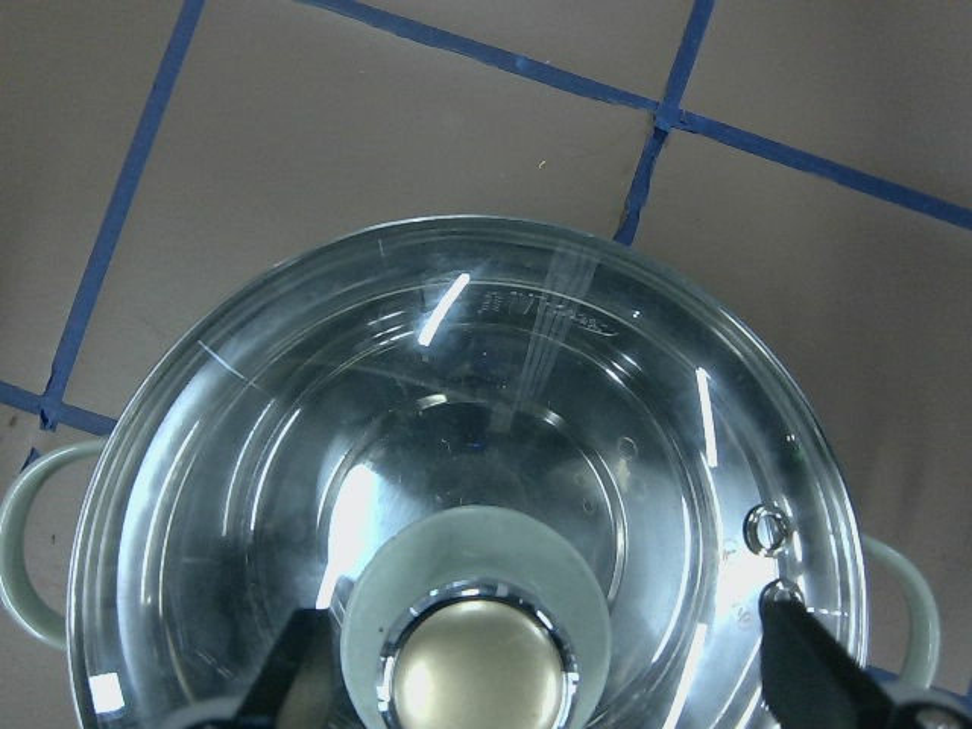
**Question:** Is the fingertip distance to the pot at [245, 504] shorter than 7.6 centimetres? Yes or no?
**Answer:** No

